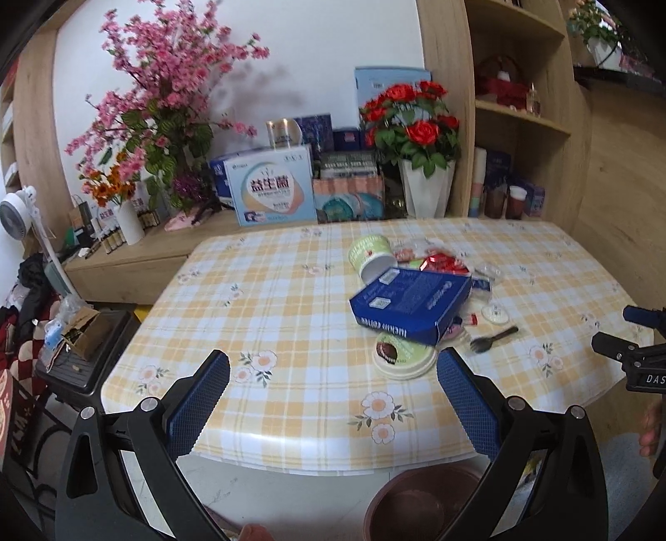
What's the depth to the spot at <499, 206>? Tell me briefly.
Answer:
Looks like 710 mm.
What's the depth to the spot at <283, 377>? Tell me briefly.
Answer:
Looks like 328 mm.
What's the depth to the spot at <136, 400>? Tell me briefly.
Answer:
Looks like 284 mm.
